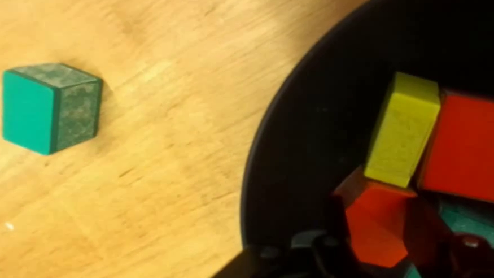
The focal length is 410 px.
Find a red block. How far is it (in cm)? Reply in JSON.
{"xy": [485, 135], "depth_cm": 15.2}
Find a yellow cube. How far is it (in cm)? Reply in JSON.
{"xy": [410, 107], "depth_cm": 14.6}
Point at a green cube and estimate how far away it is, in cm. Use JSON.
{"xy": [51, 93], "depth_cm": 17.5}
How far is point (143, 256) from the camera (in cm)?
24.3
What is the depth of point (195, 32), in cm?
18.8
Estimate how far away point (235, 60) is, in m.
0.19
